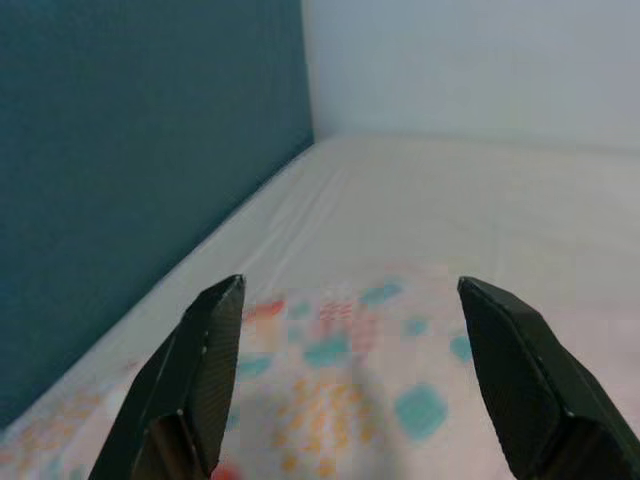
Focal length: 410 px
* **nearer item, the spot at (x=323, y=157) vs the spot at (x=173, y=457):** The spot at (x=173, y=457).
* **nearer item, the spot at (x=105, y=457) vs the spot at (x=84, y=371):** The spot at (x=105, y=457).
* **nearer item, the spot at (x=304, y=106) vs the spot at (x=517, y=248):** The spot at (x=517, y=248).
